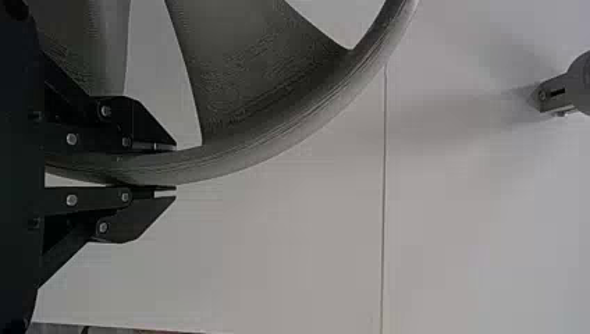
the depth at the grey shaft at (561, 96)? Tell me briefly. Roughly 12.5 in from the viewpoint.
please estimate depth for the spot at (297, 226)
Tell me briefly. I'd say 14.4 in.
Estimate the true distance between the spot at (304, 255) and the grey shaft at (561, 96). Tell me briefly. The distance is about 13.0 in.
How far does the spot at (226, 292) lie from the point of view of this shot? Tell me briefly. I'd estimate 14.4 in.
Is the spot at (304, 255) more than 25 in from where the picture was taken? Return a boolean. false
